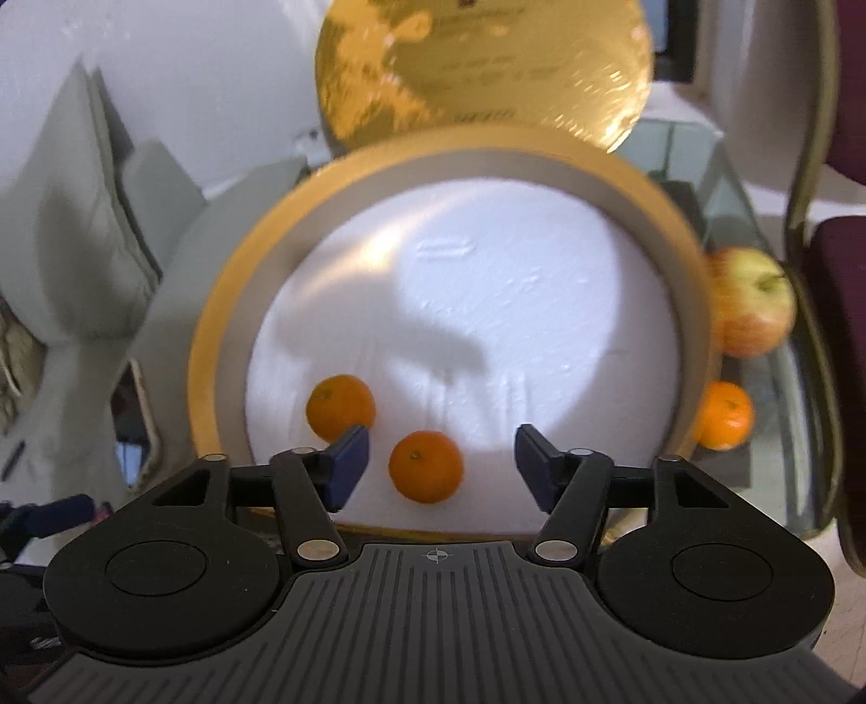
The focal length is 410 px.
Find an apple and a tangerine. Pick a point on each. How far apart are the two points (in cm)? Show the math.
Apple: pixel (753, 292), depth ≈ 20.0 cm
Tangerine: pixel (425, 465), depth ≈ 22.7 cm
Difference across the image ≈ 23.2 cm
Depth difference = 22.7 − 20.0 = 2.7 cm
Straight-line distance = √(difference across the image² + depth difference²) = √(23.2² + 2.7²) = 23.4 cm
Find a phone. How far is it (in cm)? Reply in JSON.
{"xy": [136, 436], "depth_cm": 34.2}
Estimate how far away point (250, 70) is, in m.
0.420
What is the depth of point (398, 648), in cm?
3.9
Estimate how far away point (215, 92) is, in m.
0.447
